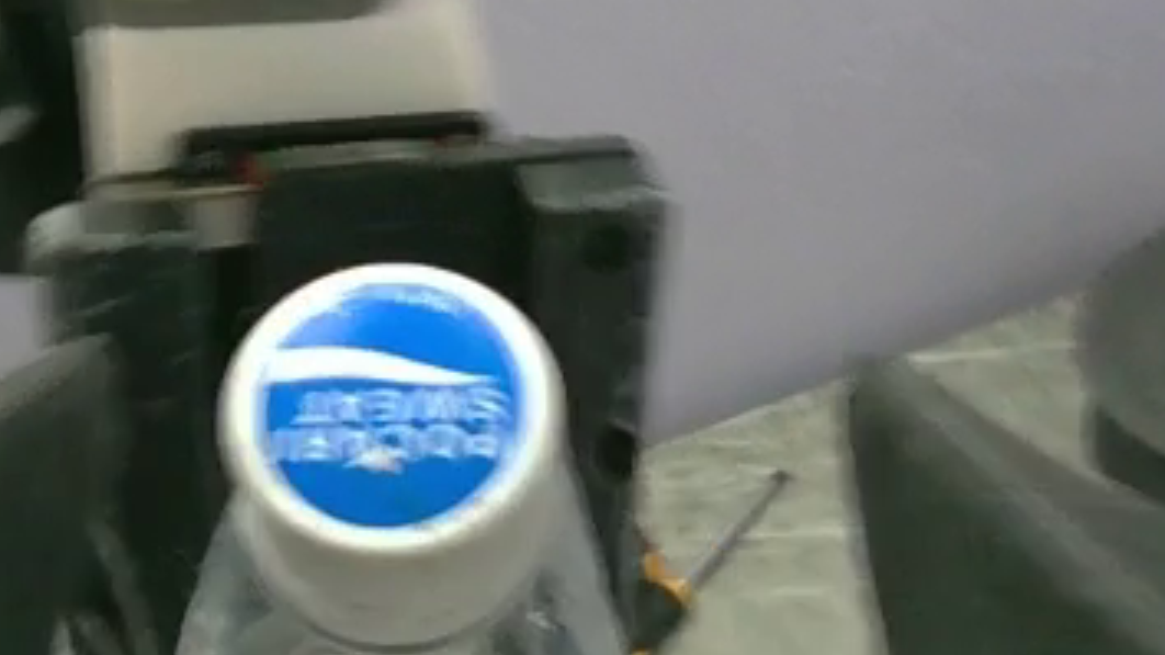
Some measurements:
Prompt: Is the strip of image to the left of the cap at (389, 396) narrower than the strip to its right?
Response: yes

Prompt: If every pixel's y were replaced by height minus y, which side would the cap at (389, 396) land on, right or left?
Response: left

